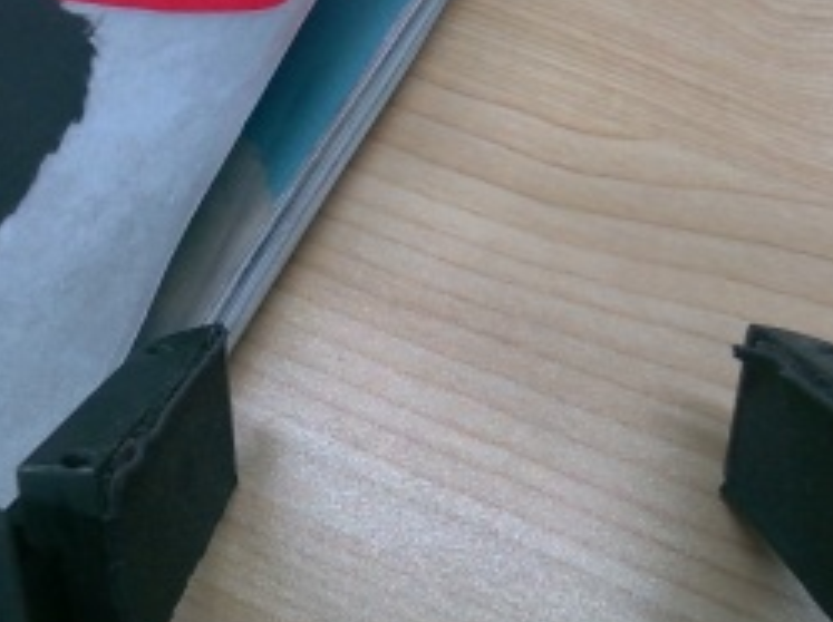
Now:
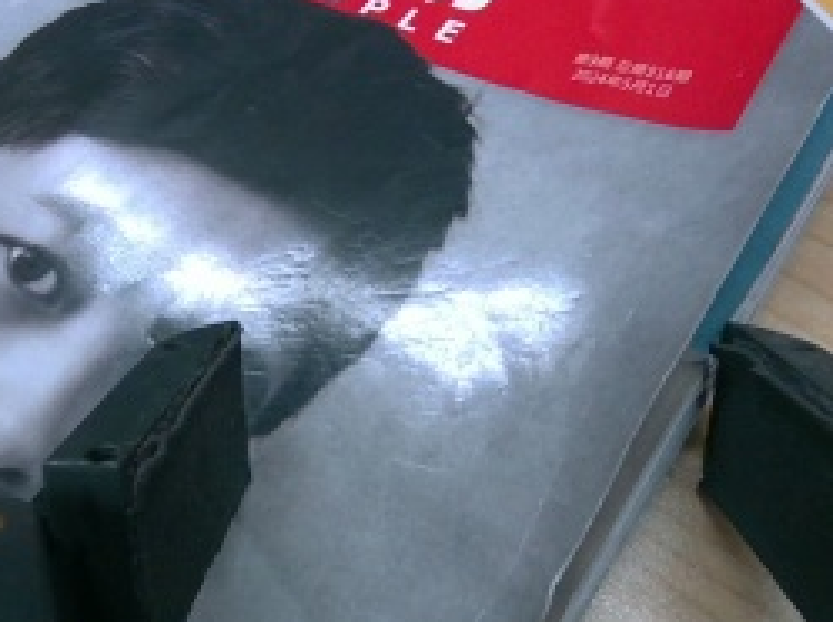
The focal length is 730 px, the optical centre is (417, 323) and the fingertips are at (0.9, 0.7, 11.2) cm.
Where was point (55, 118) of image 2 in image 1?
out of view
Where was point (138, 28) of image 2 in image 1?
out of view
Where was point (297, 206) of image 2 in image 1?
out of view
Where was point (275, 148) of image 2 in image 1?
out of view
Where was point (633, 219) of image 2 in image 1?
[212, 91]
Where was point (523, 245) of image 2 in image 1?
[127, 133]
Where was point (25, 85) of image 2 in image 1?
out of view
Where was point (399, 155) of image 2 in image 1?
[26, 80]
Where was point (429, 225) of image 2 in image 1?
[48, 134]
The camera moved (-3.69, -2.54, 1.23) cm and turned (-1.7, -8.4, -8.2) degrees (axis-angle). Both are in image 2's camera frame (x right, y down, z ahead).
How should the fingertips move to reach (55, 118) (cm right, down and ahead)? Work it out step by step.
Match in image 1: out of view, so can't triangulate
Depth ≈ 13.6 cm
Right of the camera = (x - centre x) × depth / focal length = (55 - 417) × 13.6 / 730 = -6.7 cm
Down from the camera = (y - centre y) × depth / focal length = (118 - 323) × 13.6 / 730 = -3.8 cm
Offset = (right, down, depth) - fingertips = (-6.7, -3.8, 13.6) - (0.9, 0.7, 11.2) = (-7.6, -4.5, 2.4) cm
Between the fingers? no
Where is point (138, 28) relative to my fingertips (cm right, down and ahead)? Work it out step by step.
Match in image 1: out of view, so can't triangulate
Depth ≈ 14.7 cm
Right of the camera = (x - centre x) × depth / focal length = (138 - 417) × 14.7 / 730 = -5.6 cm
Down from the camera = (y - centre y) × depth / focal length = (28 - 323) × 14.7 / 730 = -5.9 cm
Offset = (right, down, depth) - fingertips = (-5.6, -5.9, 14.7) - (0.9, 0.7, 11.2) = (-6.5, -6.6, 3.5) cm
Between the fingers? no
